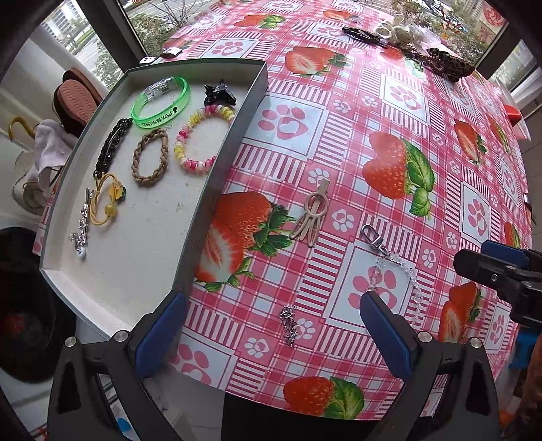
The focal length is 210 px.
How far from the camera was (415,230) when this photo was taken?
0.165 meters

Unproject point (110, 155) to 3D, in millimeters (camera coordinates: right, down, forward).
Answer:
(-187, -88, 175)

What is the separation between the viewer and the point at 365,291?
15.9 centimetres

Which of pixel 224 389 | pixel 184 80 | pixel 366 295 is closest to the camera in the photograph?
pixel 366 295

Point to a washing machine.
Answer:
[20,305]

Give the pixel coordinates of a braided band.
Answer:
(150, 157)

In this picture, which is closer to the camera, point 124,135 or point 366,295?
point 366,295

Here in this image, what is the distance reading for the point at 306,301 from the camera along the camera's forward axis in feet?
0.527

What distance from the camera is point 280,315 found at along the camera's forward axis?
0.155 meters

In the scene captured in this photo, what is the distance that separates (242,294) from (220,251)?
0.040 m

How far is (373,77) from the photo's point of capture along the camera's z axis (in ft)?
0.651

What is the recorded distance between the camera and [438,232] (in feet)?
0.539

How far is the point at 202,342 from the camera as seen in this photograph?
0.509 ft

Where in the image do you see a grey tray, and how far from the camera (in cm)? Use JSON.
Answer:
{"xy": [234, 135], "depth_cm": 15.7}

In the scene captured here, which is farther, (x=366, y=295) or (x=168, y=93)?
(x=168, y=93)

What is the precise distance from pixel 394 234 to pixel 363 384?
0.144 meters

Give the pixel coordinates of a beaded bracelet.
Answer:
(200, 139)

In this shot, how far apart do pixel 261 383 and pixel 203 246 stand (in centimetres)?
13.0

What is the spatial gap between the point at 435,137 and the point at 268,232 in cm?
23.8

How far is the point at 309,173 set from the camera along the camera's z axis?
176 millimetres

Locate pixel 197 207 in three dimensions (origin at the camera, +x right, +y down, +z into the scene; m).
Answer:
(-0.051, -0.017, 0.134)

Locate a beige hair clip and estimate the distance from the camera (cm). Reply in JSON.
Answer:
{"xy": [312, 213], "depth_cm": 16.5}

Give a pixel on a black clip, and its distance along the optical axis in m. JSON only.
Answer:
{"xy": [112, 145], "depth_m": 0.175}
